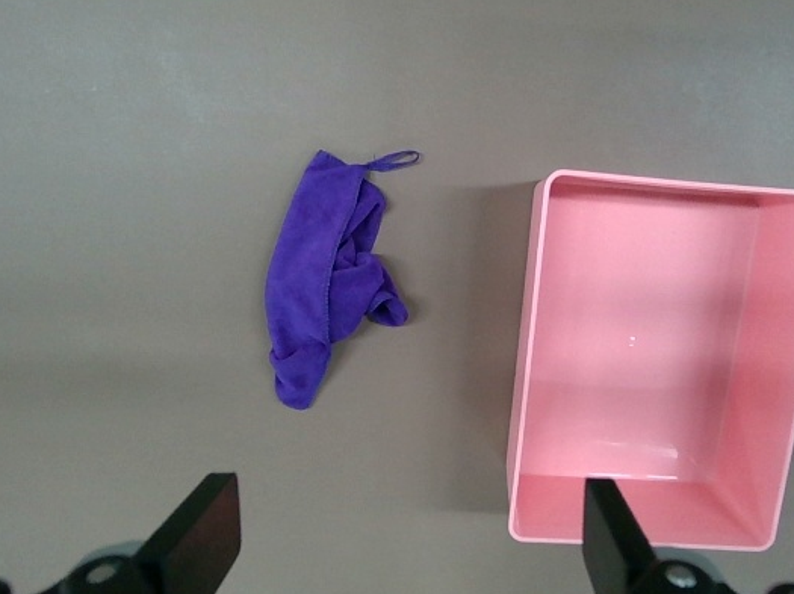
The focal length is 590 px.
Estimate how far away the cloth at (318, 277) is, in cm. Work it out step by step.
Physical size ≈ 11.4 cm
Edges: (267, 273), (393, 283)
Apparent size = √((393 − 267)² + (283 − 273)²) = 126 px
Depth = focal length × physical size / apparent size = 590 × 11.4 / 126 = 53.4 cm
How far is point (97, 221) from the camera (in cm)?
54.5
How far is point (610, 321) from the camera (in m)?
0.575
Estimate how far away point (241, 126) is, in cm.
53.4
